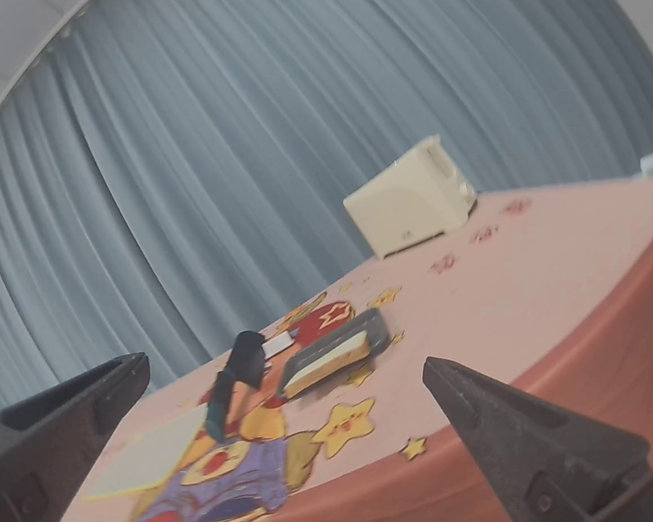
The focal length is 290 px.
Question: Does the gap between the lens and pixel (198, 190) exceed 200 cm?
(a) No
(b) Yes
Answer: a

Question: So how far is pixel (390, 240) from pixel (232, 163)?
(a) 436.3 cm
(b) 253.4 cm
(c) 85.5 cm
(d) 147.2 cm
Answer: c

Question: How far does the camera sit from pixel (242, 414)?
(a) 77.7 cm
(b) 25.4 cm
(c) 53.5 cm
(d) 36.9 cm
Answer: d

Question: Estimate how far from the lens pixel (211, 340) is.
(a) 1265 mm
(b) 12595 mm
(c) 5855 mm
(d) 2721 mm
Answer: a

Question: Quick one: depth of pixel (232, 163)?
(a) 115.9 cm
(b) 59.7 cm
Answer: a

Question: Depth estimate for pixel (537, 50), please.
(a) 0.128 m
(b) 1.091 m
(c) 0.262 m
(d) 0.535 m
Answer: b

